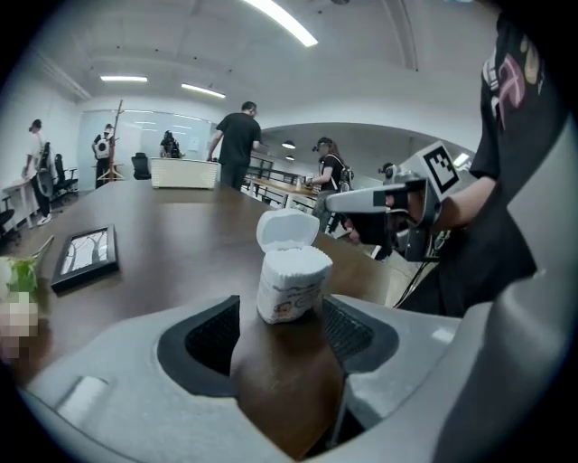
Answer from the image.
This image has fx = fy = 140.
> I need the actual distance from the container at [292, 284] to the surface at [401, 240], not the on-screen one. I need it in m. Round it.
about 0.16 m
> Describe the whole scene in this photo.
A small white container with its lid flipped open stands on a dark brown table between the jaws of a gripper, with a black-framed item lying to the left. On the right, someone in dark clothing holds another gripper device with a black-and-white square marker on it. Several other people stand in the background of a bright room with white walls and ceiling lights.
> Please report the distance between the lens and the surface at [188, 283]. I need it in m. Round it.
about 0.15 m
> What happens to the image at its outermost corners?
They fade to black.
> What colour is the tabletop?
The tabletop is dark brown.
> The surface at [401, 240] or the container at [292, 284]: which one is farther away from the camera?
the surface at [401, 240]
